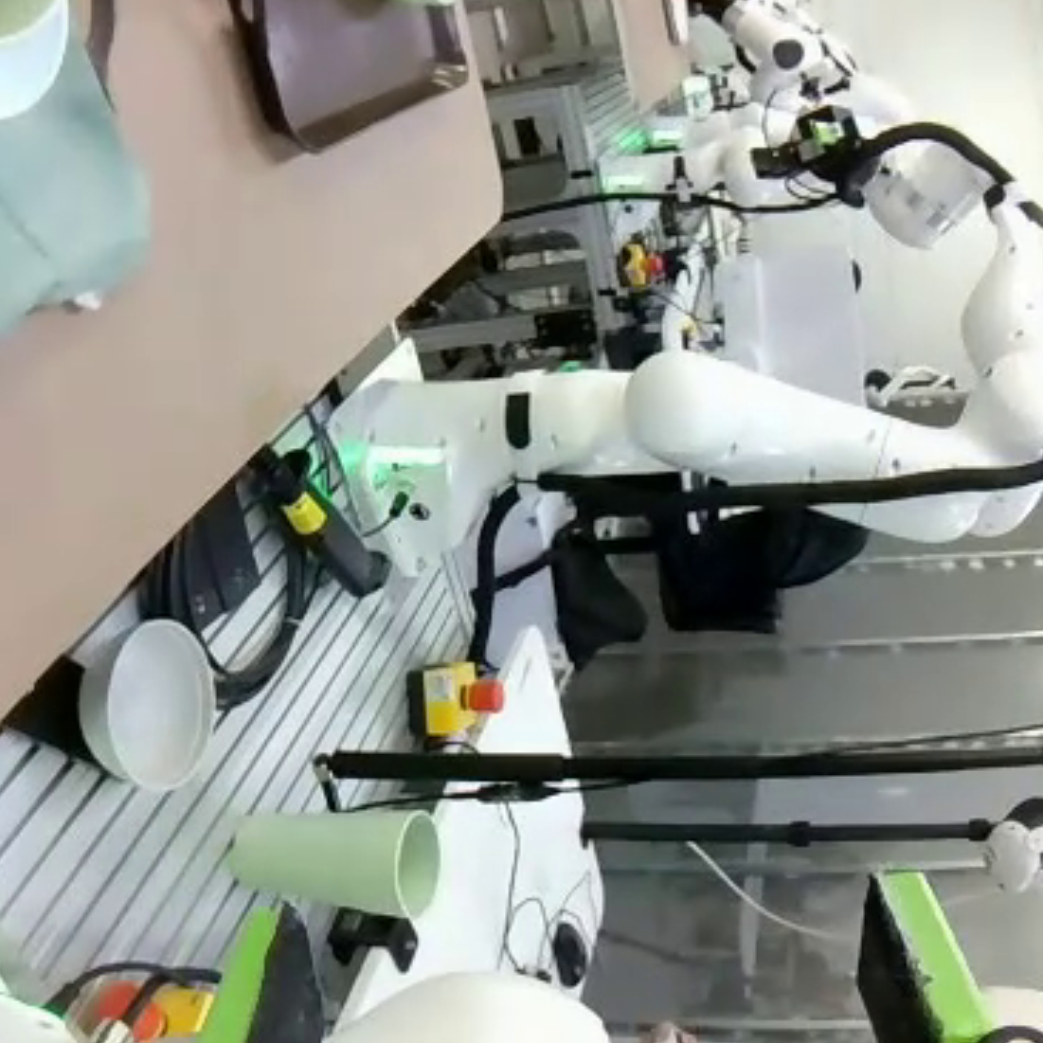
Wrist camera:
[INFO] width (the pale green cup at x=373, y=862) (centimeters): 7.4
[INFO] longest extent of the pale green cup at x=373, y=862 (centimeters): 17.5
